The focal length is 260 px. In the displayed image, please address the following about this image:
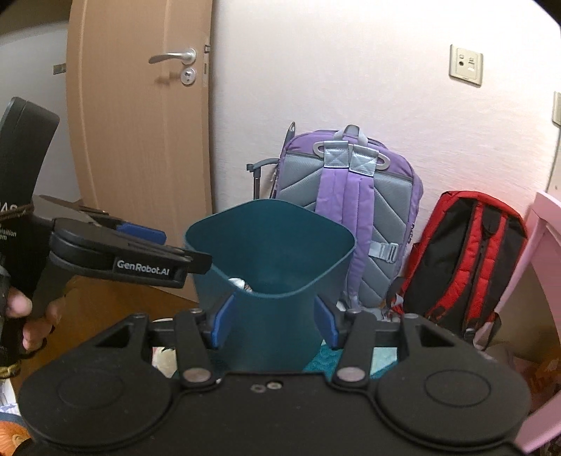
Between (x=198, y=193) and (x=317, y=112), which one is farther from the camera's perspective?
(x=198, y=193)

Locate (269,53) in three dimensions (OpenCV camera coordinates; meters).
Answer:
(-0.020, -0.506, 0.591)

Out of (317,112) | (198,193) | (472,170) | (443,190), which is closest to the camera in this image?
(472,170)

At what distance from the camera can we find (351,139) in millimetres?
448

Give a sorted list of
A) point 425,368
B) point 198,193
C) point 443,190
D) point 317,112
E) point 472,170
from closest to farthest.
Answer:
point 425,368 → point 472,170 → point 443,190 → point 317,112 → point 198,193

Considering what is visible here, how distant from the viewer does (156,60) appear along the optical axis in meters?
0.559

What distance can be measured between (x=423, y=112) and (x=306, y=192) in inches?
13.54

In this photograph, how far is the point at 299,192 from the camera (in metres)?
0.541

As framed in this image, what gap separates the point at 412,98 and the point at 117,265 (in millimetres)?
632

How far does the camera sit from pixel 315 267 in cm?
48.9

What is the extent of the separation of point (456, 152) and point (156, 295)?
127.4 centimetres

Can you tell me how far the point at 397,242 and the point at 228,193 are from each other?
0.597 metres

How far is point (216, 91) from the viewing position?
722mm

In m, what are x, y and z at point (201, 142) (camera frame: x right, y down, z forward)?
(-0.227, -0.283, 0.725)

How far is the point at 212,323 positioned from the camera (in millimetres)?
93

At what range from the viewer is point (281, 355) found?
360 mm

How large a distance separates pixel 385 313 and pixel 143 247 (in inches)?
23.30

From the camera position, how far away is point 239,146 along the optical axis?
0.781 metres

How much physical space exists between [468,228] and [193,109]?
0.787 m

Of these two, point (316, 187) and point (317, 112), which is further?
point (317, 112)

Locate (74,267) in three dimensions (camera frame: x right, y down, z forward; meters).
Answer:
(-0.095, 0.015, 0.095)

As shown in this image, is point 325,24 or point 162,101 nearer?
point 325,24

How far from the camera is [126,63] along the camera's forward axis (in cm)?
63.0
